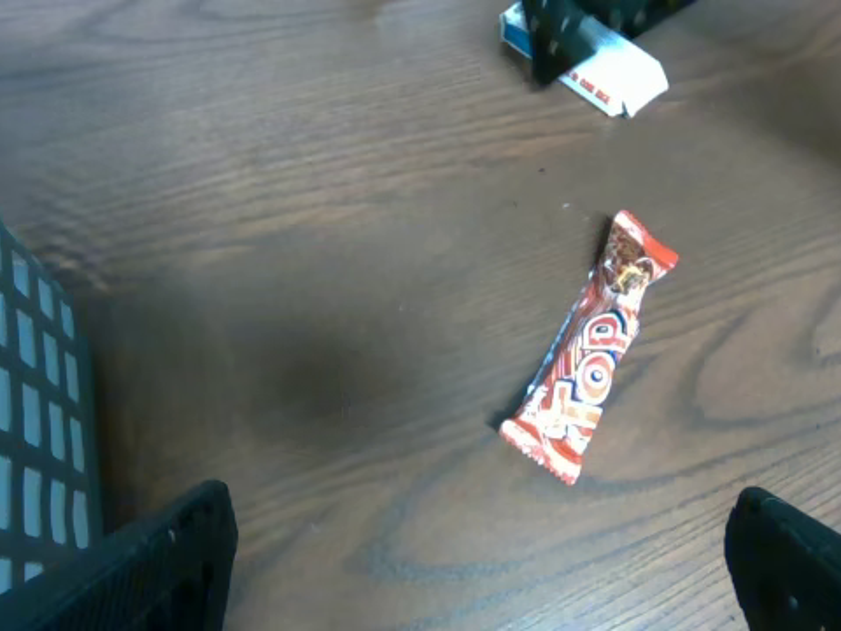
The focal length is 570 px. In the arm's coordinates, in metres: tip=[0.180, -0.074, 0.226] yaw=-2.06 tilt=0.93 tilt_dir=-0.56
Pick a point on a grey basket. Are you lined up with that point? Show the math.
Grey basket: at (11, 516)
Going straight down, the gripper lands at: (443, 576)
Gap right in the picture ≈ -0.156 m
Gap up in the picture ≈ 0.013 m
Picture right, in the arm's axes = (cos(yaw), sin(yaw)) = (cos(-2.06), sin(-2.06)) = (-0.470, -0.883)
Picture up, in the arm's axes = (-sin(yaw), cos(yaw)) = (0.883, -0.470)
Move = gap right × picture right + gap up × picture up = -0.156 × (-0.470, -0.883) + 0.013 × (0.883, -0.470) = (0.085, 0.132) m
Target = tip + move = (0.180, -0.074) + (0.085, 0.132) = (0.265, 0.058) m
Distance to move = √(0.085² + 0.132²) = 0.157 m
Lined up (within 0.02 m)? 0.157 ≥ 0.02, so no
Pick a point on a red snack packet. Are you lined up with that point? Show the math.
Red snack packet: at (552, 426)
Going straight down, the gripper lands at: (443, 576)
Gap right in the picture ≈ 0.062 m
Gap up in the picture ≈ 0.082 m
Picture right, in the arm's axes = (cos(yaw), sin(yaw)) = (cos(-2.06), sin(-2.06)) = (-0.470, -0.883)
Picture up, in the arm's axes = (-sin(yaw), cos(yaw)) = (0.883, -0.470)
Move = gap right × picture right + gap up × picture up = 0.062 × (-0.470, -0.883) + 0.082 × (0.883, -0.470) = (0.043, -0.093) m
Target = tip + move = (0.180, -0.074) + (0.043, -0.093) = (0.223, -0.167) m
Distance to move = √(0.043² + (-0.093)²) = 0.102 m
Lined up (within 0.02 m)? 0.102 ≥ 0.02, so no
